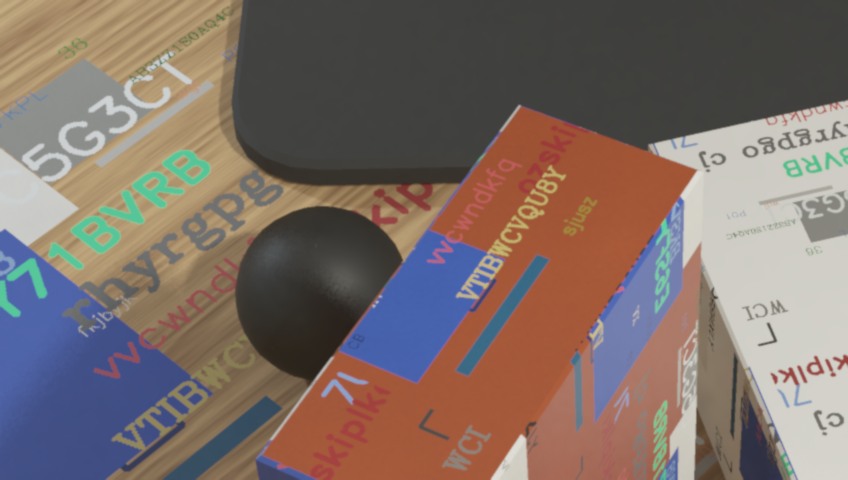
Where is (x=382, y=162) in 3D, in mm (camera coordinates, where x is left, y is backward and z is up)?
(11, -662, 20)

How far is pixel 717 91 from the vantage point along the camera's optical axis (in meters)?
0.670

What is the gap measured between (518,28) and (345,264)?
0.398 ft

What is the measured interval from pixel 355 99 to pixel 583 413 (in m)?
0.256

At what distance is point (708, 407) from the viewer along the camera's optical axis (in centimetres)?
59.9

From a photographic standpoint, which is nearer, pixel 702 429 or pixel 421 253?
pixel 421 253

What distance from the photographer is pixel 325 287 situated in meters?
0.596

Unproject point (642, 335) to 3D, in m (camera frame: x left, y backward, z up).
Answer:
(-0.039, -0.449, -0.017)

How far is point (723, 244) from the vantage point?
57.7 centimetres

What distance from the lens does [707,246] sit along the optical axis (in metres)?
0.577

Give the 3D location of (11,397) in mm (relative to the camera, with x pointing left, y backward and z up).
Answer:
(103, -629, -39)

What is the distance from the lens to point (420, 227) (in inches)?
25.90

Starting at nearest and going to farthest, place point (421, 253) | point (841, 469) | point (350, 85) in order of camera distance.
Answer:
point (421, 253)
point (841, 469)
point (350, 85)

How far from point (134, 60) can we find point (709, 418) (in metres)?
0.205

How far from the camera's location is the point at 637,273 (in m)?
0.433

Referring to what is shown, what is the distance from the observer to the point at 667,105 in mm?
668

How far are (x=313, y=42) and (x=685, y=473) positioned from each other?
0.225 meters

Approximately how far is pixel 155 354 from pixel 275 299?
0.168 ft

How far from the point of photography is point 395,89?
678mm

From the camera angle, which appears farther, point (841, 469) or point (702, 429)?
point (702, 429)

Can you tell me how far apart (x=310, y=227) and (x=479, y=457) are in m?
0.202

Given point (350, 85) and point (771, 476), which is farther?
point (350, 85)

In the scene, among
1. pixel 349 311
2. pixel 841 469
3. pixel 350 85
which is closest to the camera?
pixel 841 469
